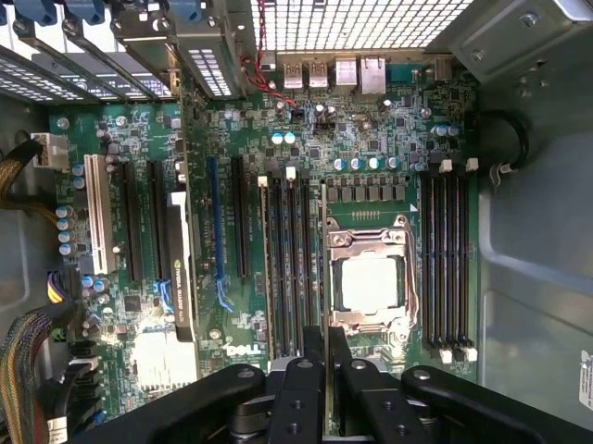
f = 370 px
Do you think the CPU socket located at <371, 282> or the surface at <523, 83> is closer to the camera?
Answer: surface at <523, 83>
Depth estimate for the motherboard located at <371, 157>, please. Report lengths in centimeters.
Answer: 28.0
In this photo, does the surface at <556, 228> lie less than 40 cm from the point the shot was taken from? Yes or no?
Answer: Yes.
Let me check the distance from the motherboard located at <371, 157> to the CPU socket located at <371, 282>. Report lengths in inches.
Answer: 3.8
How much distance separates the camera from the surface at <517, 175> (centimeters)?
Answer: 24.5
